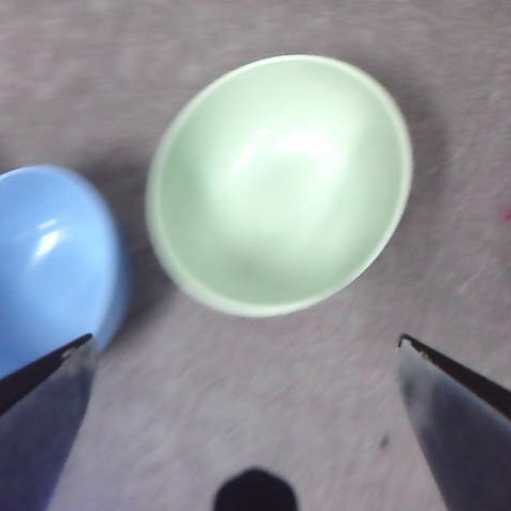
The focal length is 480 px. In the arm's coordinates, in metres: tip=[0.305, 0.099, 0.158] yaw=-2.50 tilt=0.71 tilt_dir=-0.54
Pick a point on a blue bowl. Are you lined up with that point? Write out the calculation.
Blue bowl: at (19, 272)
Spot straight below the gripper: (328, 370)
Gap right in the image ~ -0.212 m
Gap up in the image ~ 0.067 m
Image right, in the arm's axes = (cos(yaw), sin(yaw)) = (cos(-2.50), sin(-2.50)) = (-0.801, -0.598)
Image up, in the arm's axes = (-sin(yaw), cos(yaw)) = (0.598, -0.801)
Move = gap right * image right + gap up * image up = -0.212 * (-0.801, -0.598) + 0.067 * (0.598, -0.801) = (0.210, 0.073) m
New position = tip + move = (0.305, 0.099) + (0.210, 0.073) = (0.515, 0.172) m
Length of the move = sqrt(0.210**2 + 0.073**2) = 0.222 m
Lined up (within 0.02 m)? 0.222 >= 0.02, so no
